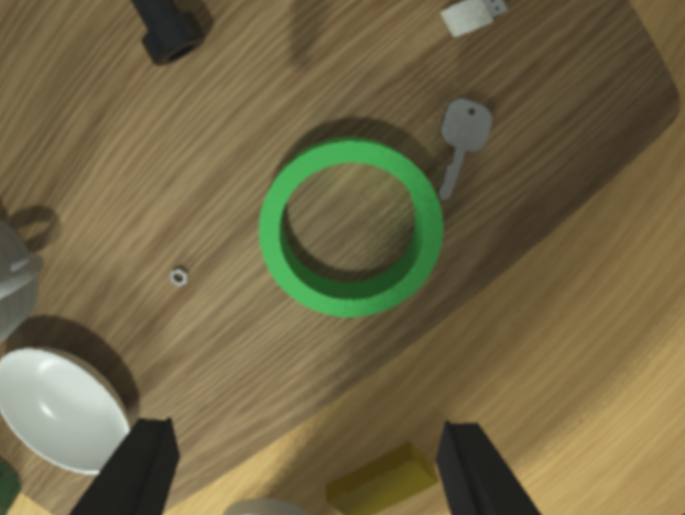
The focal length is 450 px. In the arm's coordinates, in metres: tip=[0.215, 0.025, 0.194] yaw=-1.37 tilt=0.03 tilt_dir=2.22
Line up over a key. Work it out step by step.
Key: pixel (462, 136)
Where the gripper would land: (319, 217)
Error right in the image ≈ 0.077 m
Error up in the image ≈ 0.051 m
Image right, in the arm's axes = (cos(yaw), sin(yaw)) = (cos(-1.37), sin(-1.37)) = (0.199, -0.980)
Image up, in the arm's axes = (-sin(yaw), cos(yaw)) = (0.980, 0.199)
Move = error right * image right + error up * image up = 0.077 * (0.199, -0.980) + 0.051 * (0.980, 0.199) = (0.065, -0.065) m
Goal = tip + move = (0.215, 0.025) + (0.065, -0.065) = (0.280, -0.040) m
Distance to move = sqrt(0.065^2 + (-0.065)^2) = 0.092 m
Lined up before the move (within 0.02 m)? 0.092 >= 0.02, so no
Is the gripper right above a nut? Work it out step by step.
Nut: pixel (180, 281)
Where the gripper would land: (319, 217)
Error right in the image ≈ -0.085 m
Error up in the image ≈ -0.041 m
Image right, in the arm's axes = (cos(yaw), sin(yaw)) = (cos(-1.37), sin(-1.37)) = (0.199, -0.980)
Image up, in the arm's axes = (-sin(yaw), cos(yaw)) = (0.980, 0.199)
Move = error right * image right + error up * image up = -0.085 * (0.199, -0.980) + (-0.041) * (0.980, 0.199) = (-0.057, 0.075) m
Goal = tip + move = (0.215, 0.025) + (-0.057, 0.075) = (0.158, 0.100) m
Distance to move = sqrt((-0.057)^2 + 0.075^2) = 0.094 m
Lined up (within 0.02 m)? 0.094 >= 0.02, so no
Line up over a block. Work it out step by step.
Block: pixel (381, 482)
Where the gripper would land: (319, 217)
Error right in the image ≈ 0.054 m
Error up in the image ≈ -0.198 m
Image right, in the arm's axes = (cos(yaw), sin(yaw)) = (cos(-1.37), sin(-1.37)) = (0.199, -0.980)
Image up, in the arm's axes = (-sin(yaw), cos(yaw)) = (0.980, 0.199)
Move = error right * image right + error up * image up = 0.054 * (0.199, -0.980) + (-0.198) * (0.980, 0.199) = (-0.183, -0.092) m
Goal = tip + move = (0.215, 0.025) + (-0.183, -0.092) = (0.032, -0.067) m
Distance to move = sqrt((-0.183)^2 + (-0.092)^2) = 0.205 m
Lined up before the move (within 0.02 m)? 0.205 >= 0.02, so no
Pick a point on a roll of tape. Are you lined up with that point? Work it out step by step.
Roll of tape: pixel (363, 290)
Where the gripper would land: (319, 217)
Error right in the image ≈ 0.027 m
Error up in the image ≈ -0.039 m
Image right, in the arm's axes = (cos(yaw), sin(yaw)) = (cos(-1.37), sin(-1.37)) = (0.199, -0.980)
Image up, in the arm's axes = (-sin(yaw), cos(yaw)) = (0.980, 0.199)
Move = error right * image right + error up * image up = 0.027 * (0.199, -0.980) + (-0.039) * (0.980, 0.199) = (-0.033, -0.034) m
Goal = tip + move = (0.215, 0.025) + (-0.033, -0.034) = (0.182, -0.009) m
Distance to move = sqrt((-0.033)^2 + (-0.034)^2) = 0.047 m
Lined up (within 0.02 m)? 0.047 >= 0.02, so no
